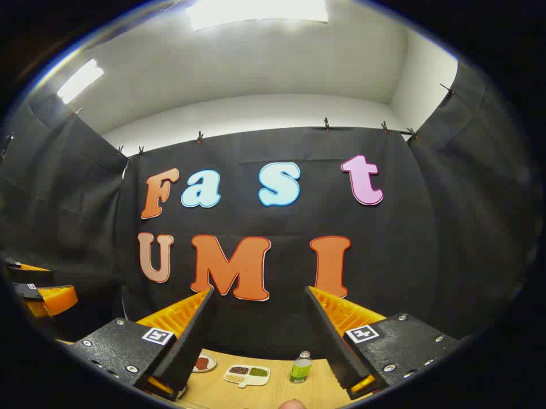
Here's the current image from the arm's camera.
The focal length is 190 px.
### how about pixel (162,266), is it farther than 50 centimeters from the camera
Yes.

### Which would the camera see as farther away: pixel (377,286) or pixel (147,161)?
Pixel (147,161).

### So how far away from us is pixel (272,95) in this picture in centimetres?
Around 143.1 centimeters.

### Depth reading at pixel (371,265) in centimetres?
Around 60.8 centimeters.

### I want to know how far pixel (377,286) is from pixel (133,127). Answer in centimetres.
Around 265.4 centimeters.

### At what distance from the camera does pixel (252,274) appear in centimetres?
Around 65.4 centimeters.

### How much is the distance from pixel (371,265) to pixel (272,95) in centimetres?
Around 171.0 centimeters.

